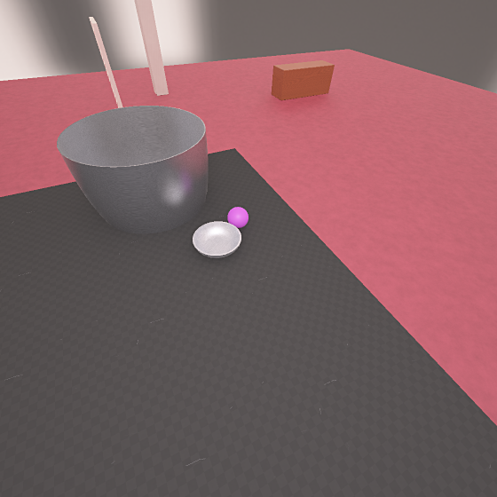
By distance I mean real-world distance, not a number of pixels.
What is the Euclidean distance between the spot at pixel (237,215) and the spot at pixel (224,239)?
About 5.4 cm
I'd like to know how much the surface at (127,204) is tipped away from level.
About 86°
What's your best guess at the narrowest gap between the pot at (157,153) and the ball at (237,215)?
About 6.8 cm
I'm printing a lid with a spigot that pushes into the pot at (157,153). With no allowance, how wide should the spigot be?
About 25.6 cm
